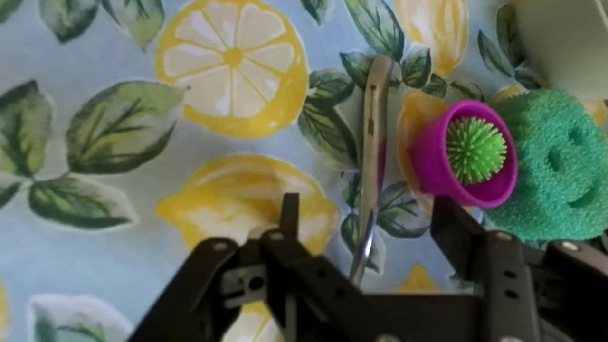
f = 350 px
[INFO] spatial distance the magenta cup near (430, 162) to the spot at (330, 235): 7 centimeters.
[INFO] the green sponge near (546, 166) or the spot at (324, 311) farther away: The green sponge near (546, 166).
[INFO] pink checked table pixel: Not in view.
